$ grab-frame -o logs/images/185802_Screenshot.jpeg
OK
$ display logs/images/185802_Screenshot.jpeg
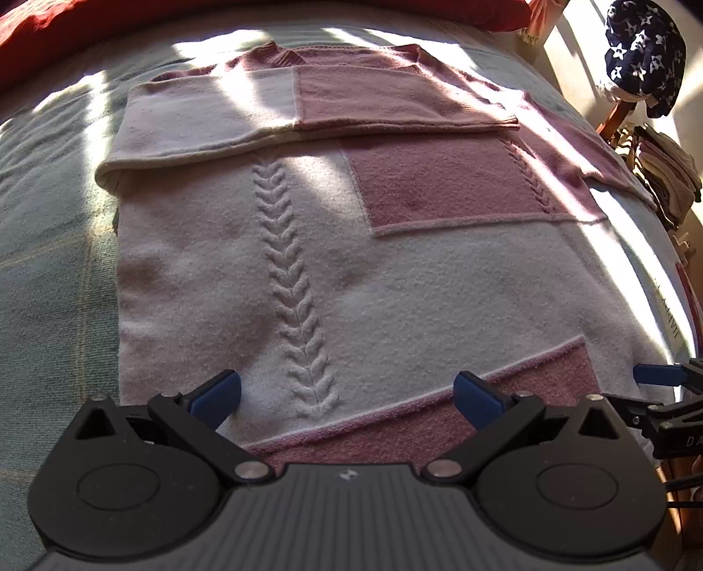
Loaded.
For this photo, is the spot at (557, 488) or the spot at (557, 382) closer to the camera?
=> spot at (557, 488)
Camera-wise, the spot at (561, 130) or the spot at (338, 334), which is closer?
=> spot at (338, 334)
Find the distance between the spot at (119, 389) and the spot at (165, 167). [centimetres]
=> 14.5
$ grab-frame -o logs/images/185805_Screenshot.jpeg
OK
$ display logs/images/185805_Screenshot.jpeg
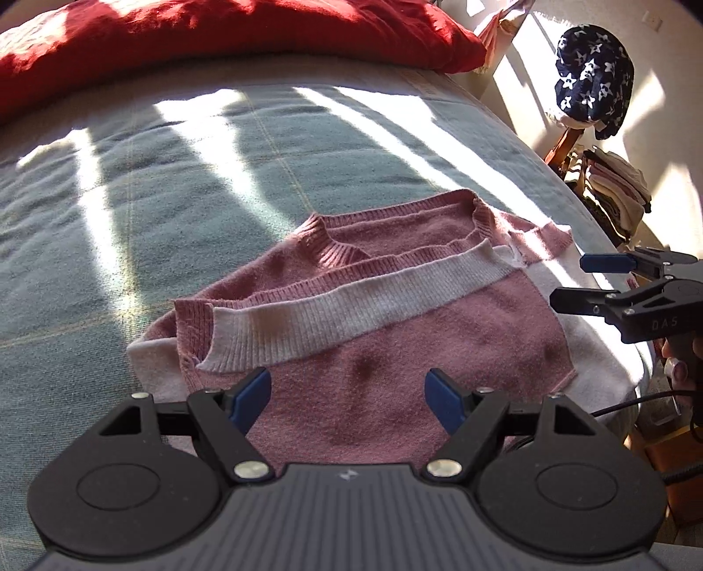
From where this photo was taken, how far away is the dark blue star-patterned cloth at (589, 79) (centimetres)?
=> 61.8
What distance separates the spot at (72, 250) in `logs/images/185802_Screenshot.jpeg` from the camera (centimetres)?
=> 15.6
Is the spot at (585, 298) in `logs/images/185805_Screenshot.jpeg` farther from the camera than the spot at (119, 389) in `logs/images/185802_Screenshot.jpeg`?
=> Yes
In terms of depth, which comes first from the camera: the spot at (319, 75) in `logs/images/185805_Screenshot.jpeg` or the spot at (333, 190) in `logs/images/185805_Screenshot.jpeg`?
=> spot at (333, 190) in `logs/images/185805_Screenshot.jpeg`
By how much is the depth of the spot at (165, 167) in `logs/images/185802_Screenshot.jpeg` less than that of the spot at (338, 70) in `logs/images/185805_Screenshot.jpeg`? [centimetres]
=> 32.3
